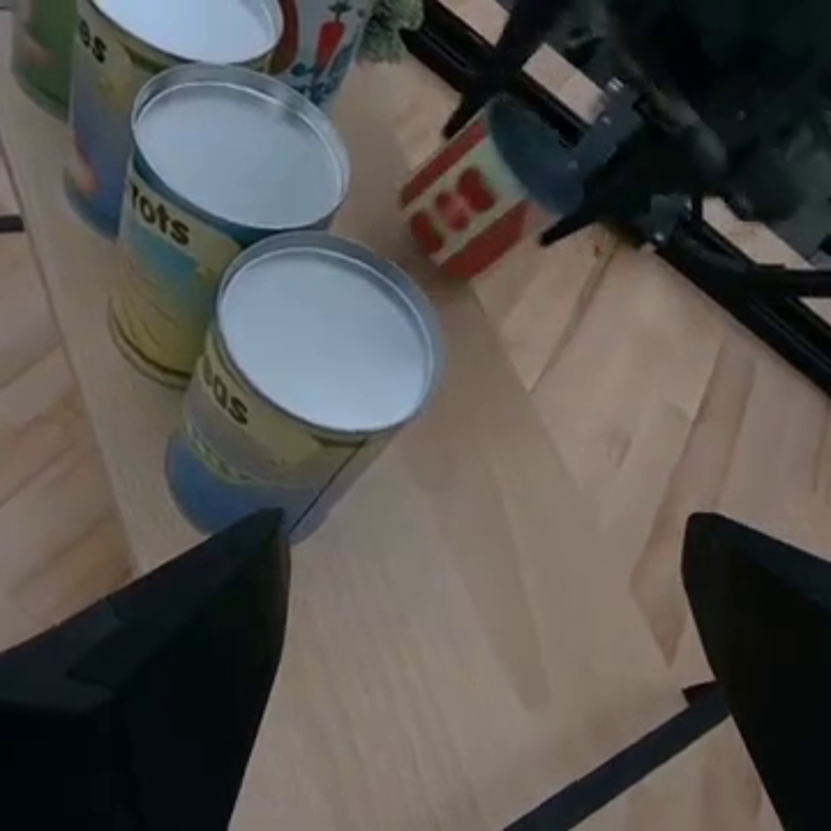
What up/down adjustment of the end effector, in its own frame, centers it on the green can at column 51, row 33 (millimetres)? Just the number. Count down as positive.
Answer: -100
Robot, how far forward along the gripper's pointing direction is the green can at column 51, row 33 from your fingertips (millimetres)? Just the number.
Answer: 231
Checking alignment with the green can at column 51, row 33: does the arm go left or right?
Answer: left
